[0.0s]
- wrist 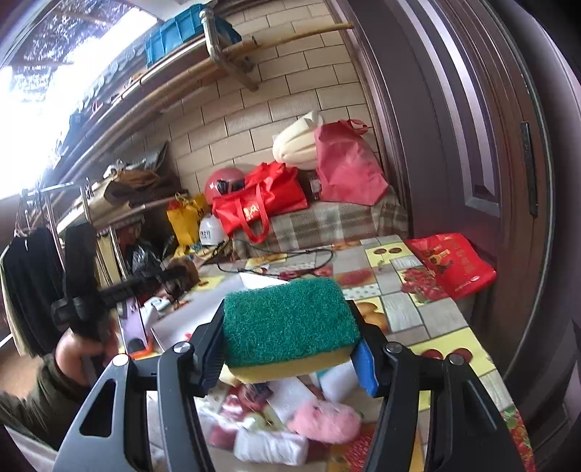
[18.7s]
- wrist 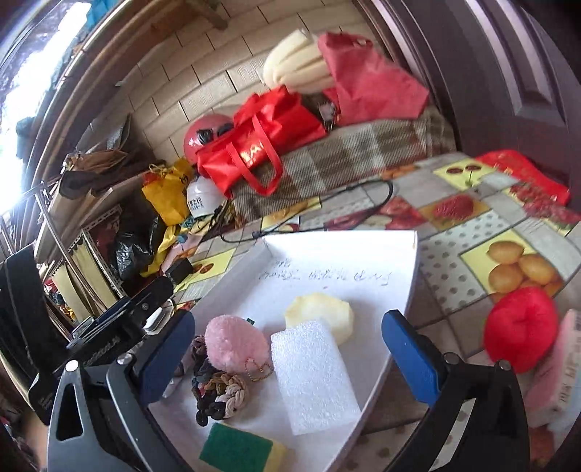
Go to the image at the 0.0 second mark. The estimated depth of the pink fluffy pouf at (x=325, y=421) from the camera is 17 cm.
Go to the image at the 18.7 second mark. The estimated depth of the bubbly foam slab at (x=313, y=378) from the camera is 14 cm.
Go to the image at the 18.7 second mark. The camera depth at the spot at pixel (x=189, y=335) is 10 cm.
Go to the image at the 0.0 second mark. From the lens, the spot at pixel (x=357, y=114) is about 97 cm away.
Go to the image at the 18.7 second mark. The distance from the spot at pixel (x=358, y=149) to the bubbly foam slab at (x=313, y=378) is 58 cm.
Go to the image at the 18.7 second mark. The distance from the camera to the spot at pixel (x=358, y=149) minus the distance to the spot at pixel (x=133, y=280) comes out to -38 cm.
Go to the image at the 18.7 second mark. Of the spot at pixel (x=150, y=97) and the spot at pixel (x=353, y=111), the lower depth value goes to the spot at pixel (x=353, y=111).
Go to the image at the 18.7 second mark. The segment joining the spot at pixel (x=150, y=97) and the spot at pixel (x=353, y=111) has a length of 98 cm.
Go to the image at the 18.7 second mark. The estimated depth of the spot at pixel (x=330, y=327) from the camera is 18 cm.
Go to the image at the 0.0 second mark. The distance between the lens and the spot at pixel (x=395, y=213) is 74 cm.
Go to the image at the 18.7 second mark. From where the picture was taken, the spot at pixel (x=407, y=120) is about 46 cm away.
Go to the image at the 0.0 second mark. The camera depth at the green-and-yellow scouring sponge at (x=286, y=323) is 9 cm.
